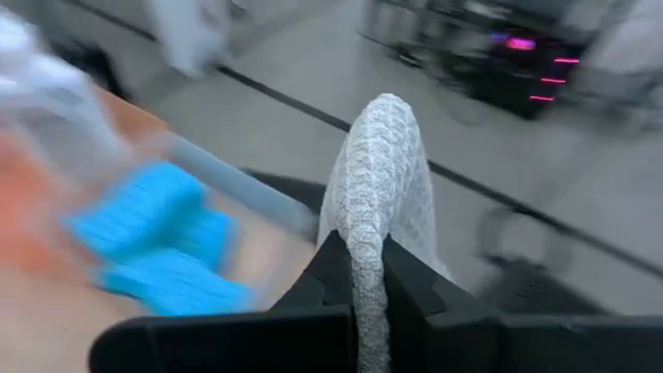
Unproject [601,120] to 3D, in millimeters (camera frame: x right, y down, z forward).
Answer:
(1749, -449, 2175)

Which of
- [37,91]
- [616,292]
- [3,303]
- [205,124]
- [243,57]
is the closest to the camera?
[37,91]

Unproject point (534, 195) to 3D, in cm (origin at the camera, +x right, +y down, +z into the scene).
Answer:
(99.3, 3.0, 165.7)

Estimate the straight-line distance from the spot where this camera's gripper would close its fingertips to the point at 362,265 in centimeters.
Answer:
2.5

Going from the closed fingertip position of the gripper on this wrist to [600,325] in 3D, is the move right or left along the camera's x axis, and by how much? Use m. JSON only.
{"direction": "right", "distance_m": 0.018}

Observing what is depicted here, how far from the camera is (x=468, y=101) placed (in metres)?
2.152

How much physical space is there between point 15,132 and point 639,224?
2221mm

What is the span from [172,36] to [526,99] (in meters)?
2.088

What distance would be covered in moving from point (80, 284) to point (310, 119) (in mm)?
1617

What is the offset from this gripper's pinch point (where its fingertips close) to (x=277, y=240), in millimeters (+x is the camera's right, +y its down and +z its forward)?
(-69, 35, 237)

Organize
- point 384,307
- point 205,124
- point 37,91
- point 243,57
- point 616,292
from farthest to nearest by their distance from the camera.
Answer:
1. point 243,57
2. point 205,124
3. point 616,292
4. point 37,91
5. point 384,307

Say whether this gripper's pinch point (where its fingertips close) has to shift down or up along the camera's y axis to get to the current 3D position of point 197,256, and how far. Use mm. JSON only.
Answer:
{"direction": "down", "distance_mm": 43}

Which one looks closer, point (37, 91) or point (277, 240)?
point (37, 91)

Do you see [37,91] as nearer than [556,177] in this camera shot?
Yes

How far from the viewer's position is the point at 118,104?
383mm

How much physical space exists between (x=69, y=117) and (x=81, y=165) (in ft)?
0.154

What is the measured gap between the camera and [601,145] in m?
1.999

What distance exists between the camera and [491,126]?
6.543ft

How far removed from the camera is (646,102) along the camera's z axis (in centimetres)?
216.4

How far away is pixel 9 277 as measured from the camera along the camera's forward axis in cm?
30.6

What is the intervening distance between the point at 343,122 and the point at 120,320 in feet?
5.453

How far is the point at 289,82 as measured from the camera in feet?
6.771

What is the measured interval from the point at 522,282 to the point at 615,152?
75.22 inches

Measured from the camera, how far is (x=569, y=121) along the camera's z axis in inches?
83.94

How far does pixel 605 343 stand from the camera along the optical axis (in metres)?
0.036

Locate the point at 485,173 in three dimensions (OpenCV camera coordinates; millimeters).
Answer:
(779, -81, 1723)
